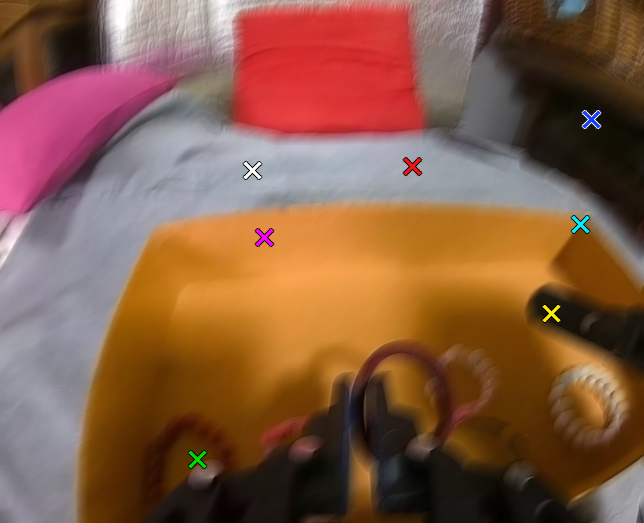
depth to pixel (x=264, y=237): 220 mm
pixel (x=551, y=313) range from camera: 119 mm
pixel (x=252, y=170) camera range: 391 mm
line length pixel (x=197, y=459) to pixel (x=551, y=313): 198 mm
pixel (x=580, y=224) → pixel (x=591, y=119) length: 790 mm
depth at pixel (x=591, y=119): 625 mm
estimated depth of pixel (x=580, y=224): 225 mm
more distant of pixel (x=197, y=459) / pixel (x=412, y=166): pixel (x=412, y=166)
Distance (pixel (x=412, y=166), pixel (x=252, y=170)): 211 mm
